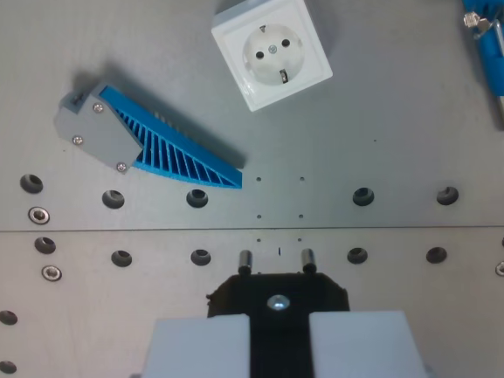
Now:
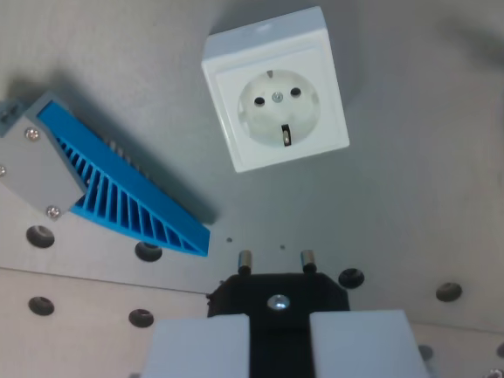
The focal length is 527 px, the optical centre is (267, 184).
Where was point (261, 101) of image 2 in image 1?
[261, 55]
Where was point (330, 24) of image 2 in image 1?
out of view
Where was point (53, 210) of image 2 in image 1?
[121, 166]
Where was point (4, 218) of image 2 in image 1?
[84, 188]
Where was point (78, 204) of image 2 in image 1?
[138, 159]
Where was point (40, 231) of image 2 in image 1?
[112, 197]
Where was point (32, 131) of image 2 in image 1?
[98, 105]
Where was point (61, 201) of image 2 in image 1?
[126, 157]
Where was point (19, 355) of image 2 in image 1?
[109, 305]
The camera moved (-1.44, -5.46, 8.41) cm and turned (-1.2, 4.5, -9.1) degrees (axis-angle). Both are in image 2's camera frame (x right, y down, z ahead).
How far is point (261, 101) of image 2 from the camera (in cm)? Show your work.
Match in image 1: (261, 55)
Lens distortion: small
Corrected for the turn = (261, 55) rotated by (1.2, -4.5, 9.1) degrees = (241, 40)
Shift in y = 40 − 101 = -61 px
Pixels from centre = 40 − 184 = -144 px
Depth = (focal length × move down − pixels from centre × move ahead) ÷ shift = (527 × (-5.46) − (-144) × 8.41) ÷ (-61) = (-2877.42 − (-1211.04)) ÷ (-61) = -1666.38 ÷ (-61) = 27.3 cm
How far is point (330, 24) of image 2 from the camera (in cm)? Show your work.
Match in image 1: out of view, so can't triangulate
Estimated depth ≈ 28.7 cm
